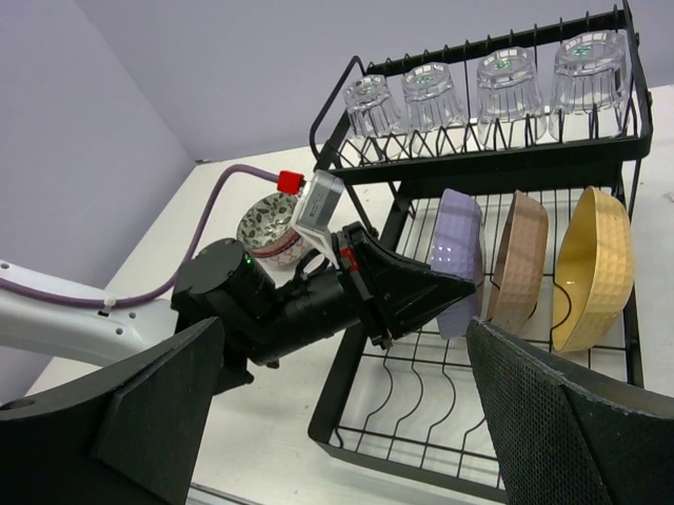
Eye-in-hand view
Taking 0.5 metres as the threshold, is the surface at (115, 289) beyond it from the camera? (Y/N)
Y
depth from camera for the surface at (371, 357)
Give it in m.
0.511 metres
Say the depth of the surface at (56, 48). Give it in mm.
839 millimetres
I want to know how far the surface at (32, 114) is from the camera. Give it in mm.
799 millimetres
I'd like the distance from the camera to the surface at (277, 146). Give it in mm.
1034 millimetres
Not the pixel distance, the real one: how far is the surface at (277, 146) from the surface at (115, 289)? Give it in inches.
19.6 inches
